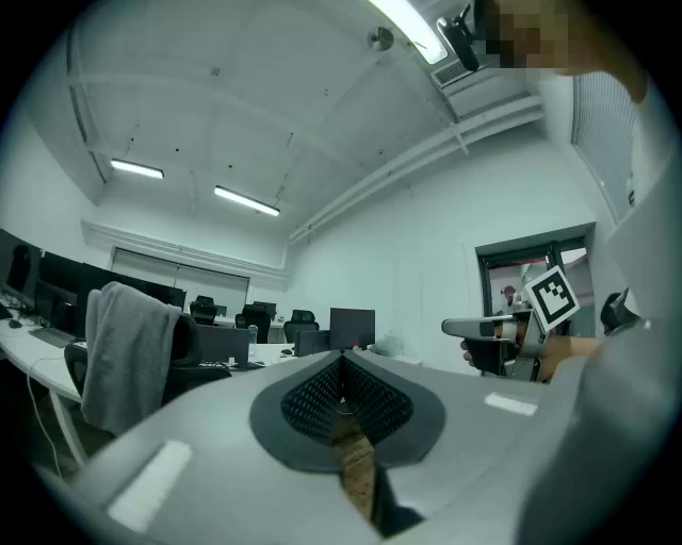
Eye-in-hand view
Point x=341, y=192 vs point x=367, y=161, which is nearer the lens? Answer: Of point x=341, y=192 and point x=367, y=161, nearest the camera position is point x=367, y=161.
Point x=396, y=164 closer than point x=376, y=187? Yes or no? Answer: yes
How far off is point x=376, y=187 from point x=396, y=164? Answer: The estimated distance from point x=376, y=187 to point x=396, y=164 is 0.45 m.
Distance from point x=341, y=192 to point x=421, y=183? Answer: The straight-line distance between point x=421, y=183 and point x=341, y=192 is 1.63 m.
